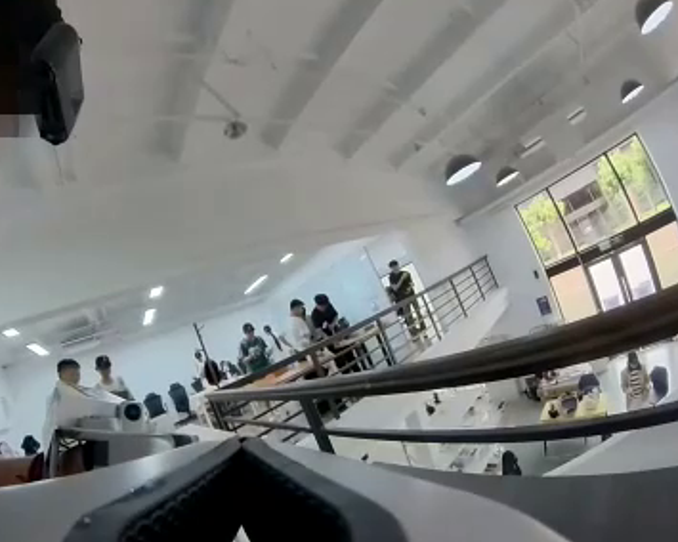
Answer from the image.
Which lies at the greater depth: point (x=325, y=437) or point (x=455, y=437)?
point (x=325, y=437)
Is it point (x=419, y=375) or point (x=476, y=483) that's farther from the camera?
point (x=419, y=375)
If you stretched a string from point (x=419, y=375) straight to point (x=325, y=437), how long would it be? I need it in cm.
69
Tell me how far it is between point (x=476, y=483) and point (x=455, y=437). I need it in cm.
20
